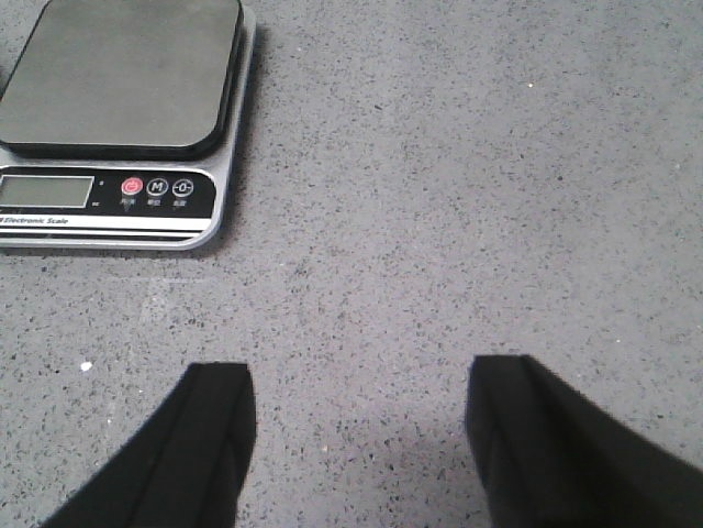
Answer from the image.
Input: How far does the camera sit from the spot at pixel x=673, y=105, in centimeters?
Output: 37.1 centimeters
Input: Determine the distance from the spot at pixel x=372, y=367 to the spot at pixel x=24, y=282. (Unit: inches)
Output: 7.9 inches
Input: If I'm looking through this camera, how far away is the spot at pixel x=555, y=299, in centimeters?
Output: 29.7 centimeters
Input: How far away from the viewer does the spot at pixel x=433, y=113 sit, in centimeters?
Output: 36.9 centimeters
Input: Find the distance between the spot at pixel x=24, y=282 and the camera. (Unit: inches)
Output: 12.1 inches
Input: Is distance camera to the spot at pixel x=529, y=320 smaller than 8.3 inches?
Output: no
